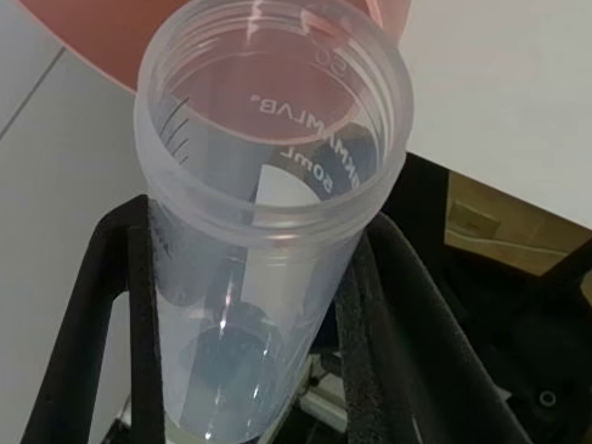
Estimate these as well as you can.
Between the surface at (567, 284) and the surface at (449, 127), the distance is 97.9 cm.
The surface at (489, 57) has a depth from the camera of 30.1 cm.
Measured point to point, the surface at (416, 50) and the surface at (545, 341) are 103.7 cm apart.
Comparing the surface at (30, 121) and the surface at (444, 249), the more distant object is the surface at (444, 249).
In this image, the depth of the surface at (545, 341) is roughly 126.7 cm.
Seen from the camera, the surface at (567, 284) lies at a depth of 126.0 cm.
